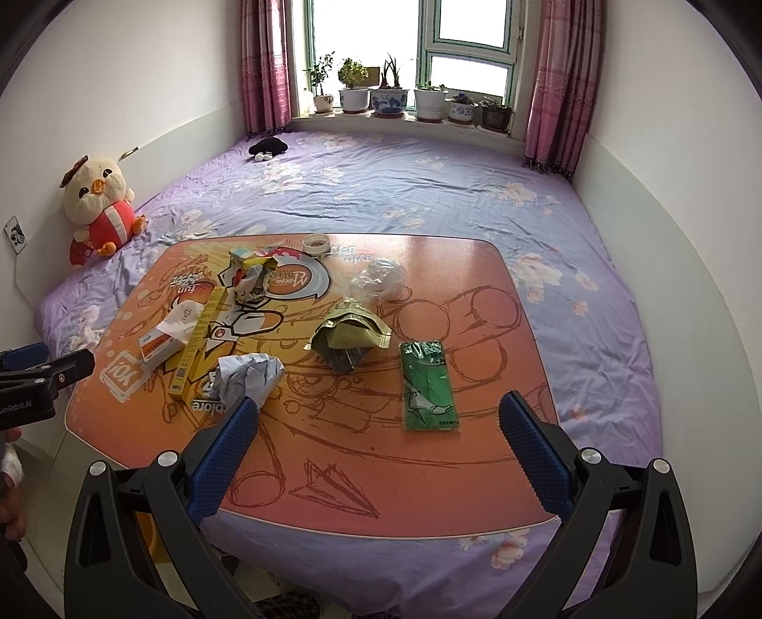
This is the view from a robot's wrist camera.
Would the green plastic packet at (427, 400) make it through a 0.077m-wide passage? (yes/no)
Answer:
Yes.
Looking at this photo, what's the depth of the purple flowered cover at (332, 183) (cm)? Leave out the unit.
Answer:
114.7
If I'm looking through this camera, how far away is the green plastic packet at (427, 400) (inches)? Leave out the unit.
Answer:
9.2
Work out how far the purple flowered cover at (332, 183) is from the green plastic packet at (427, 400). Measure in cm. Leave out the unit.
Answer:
113.5
